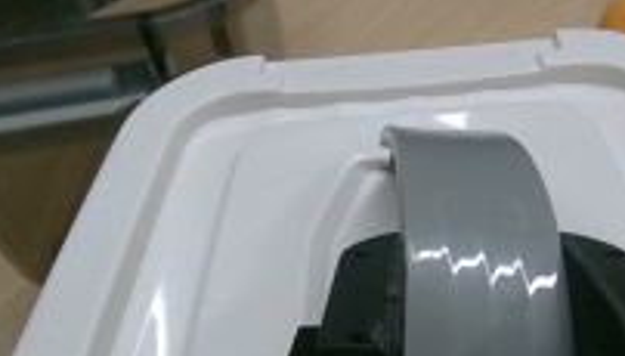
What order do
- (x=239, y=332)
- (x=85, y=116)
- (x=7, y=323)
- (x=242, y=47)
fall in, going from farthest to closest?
1. (x=7, y=323)
2. (x=242, y=47)
3. (x=85, y=116)
4. (x=239, y=332)

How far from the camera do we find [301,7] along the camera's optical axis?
1.784 feet

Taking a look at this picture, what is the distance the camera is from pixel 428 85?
7.71 inches

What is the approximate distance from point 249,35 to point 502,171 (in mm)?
191

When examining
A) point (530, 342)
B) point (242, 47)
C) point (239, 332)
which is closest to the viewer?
point (530, 342)

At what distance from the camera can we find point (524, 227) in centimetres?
8.8

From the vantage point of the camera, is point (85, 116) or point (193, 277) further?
point (85, 116)

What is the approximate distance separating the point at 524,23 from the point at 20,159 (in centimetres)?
33.3

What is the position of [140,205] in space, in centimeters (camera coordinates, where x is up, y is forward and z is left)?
(-0.7, 17.1, 4.1)

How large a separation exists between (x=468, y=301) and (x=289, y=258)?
88 millimetres

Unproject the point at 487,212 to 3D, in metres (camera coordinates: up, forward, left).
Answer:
(-0.005, 0.090, -0.024)

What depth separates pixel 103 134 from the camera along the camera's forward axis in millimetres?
248

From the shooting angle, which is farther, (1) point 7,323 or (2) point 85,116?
(1) point 7,323

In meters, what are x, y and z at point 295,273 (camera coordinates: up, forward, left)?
(-0.023, 0.162, 0.004)

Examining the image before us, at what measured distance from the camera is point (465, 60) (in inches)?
7.91

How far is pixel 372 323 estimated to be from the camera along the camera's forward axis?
7.5cm

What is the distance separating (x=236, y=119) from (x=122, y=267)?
0.068m

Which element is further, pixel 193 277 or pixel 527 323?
pixel 193 277

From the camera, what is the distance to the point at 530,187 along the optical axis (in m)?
0.093

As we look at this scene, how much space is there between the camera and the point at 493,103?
18.9cm

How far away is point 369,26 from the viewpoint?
0.498 m

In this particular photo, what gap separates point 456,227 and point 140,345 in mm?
84
